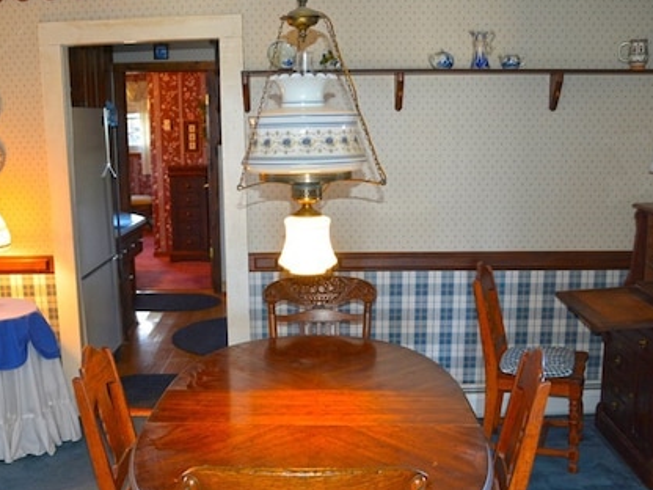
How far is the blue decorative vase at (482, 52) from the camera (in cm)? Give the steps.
Edge pixels: (482, 30), (482, 70)
True span ~ 19.1 cm
Span in pixels = 70 - 30 = 40 px
Focal length ~ 800 px
Depth = focal length * true span / span in pixels = 800 * 19.1 / 40 = 382.0 cm
